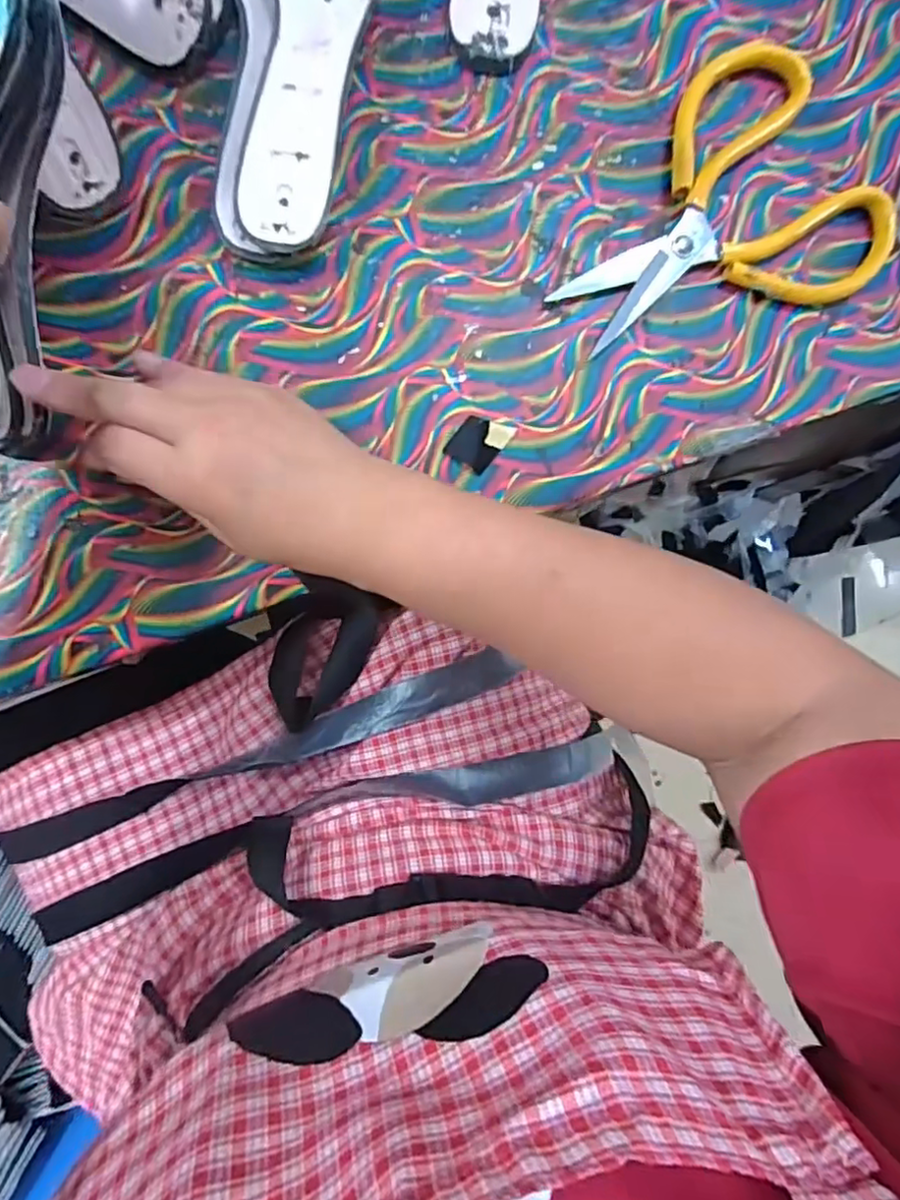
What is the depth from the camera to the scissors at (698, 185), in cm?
32.8
